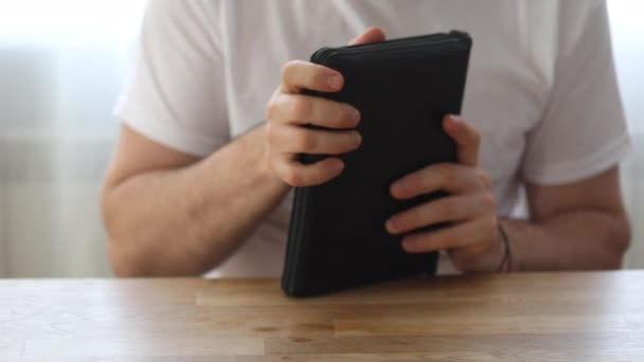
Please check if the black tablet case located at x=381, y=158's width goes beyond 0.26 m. nope
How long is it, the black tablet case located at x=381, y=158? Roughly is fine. about 0.2 m
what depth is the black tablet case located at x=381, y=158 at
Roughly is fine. about 1.3 m
